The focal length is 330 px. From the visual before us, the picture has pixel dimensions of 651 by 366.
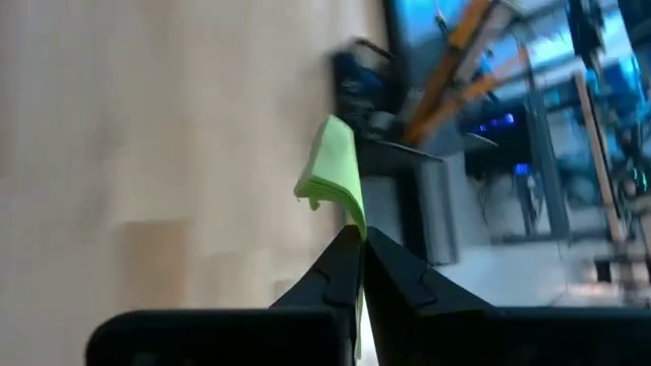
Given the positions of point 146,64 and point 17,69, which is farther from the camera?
point 146,64

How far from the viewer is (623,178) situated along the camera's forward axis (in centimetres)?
158.6

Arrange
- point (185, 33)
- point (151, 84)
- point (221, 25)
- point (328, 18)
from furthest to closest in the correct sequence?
point (328, 18)
point (221, 25)
point (185, 33)
point (151, 84)

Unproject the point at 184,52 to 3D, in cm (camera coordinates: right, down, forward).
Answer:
(-9.4, -8.5, 21.0)

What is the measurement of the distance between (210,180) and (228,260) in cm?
5.2

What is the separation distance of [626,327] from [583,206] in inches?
79.64

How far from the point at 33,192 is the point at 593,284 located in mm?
2161

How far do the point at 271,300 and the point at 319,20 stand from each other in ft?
0.85

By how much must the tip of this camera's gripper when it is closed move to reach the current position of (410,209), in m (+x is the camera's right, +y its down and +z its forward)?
(0.076, 0.010, 0.252)

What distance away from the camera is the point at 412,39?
1.302 feet

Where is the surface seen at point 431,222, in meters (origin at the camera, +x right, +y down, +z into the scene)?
(0.113, 0.043, 0.369)

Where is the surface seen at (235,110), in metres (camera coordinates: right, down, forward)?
(-0.067, -0.052, 0.230)

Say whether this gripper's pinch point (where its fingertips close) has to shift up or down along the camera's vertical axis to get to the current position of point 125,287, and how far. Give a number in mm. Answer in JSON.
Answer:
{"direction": "down", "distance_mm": 33}

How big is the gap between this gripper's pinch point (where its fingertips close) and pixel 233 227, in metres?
0.13

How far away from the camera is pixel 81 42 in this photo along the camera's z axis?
0.555 feet

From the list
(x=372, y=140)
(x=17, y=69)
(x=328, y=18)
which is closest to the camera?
(x=17, y=69)

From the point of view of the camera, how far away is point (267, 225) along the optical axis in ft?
0.76

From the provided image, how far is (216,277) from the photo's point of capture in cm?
19.8

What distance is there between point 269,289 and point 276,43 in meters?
0.19

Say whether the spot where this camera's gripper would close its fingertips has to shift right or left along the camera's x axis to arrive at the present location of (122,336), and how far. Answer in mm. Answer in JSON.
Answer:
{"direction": "left", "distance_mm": 33}

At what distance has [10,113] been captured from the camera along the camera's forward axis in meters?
0.14

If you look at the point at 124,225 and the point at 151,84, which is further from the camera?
the point at 151,84

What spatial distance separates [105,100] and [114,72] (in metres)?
0.02

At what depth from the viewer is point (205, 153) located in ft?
0.68

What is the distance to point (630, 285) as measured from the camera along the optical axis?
1574 mm

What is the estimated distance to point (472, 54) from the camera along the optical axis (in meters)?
0.31

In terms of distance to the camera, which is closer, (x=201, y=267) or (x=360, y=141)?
(x=201, y=267)
